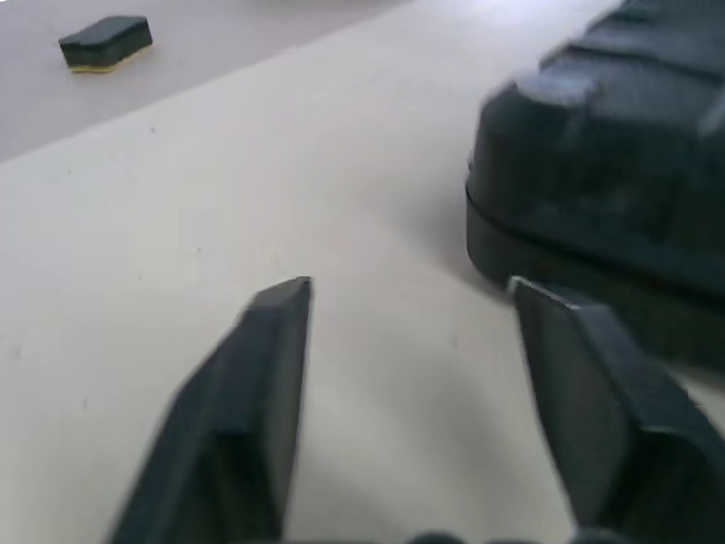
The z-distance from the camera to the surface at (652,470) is 6 centimeters.
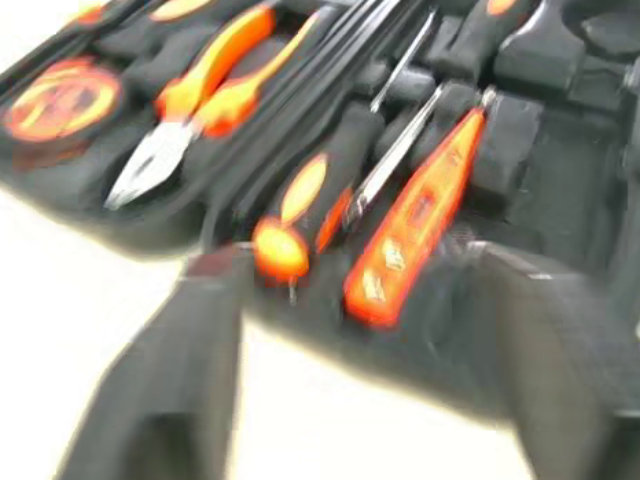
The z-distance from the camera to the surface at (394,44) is 26 centimeters.
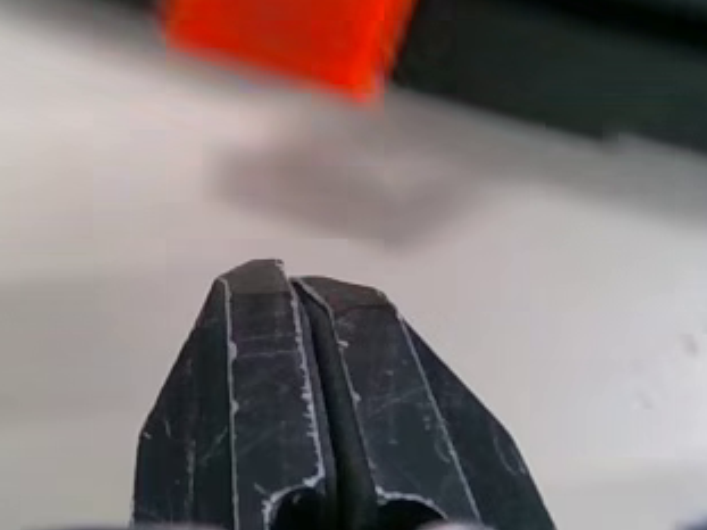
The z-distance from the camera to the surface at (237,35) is 11 centimeters.
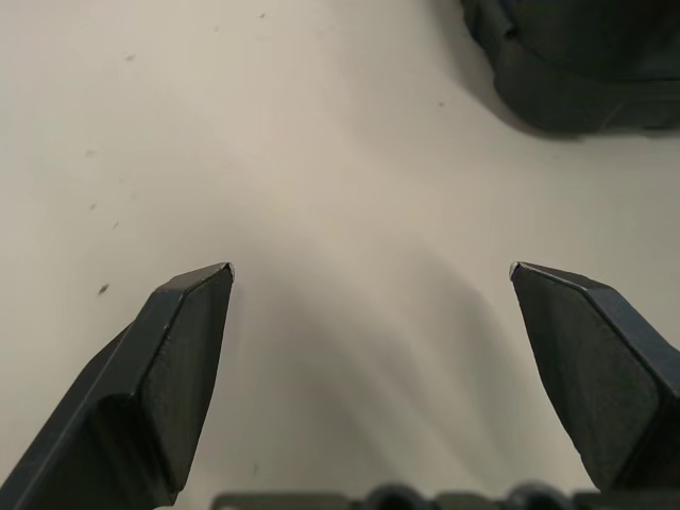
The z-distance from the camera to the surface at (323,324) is 12 centimeters.
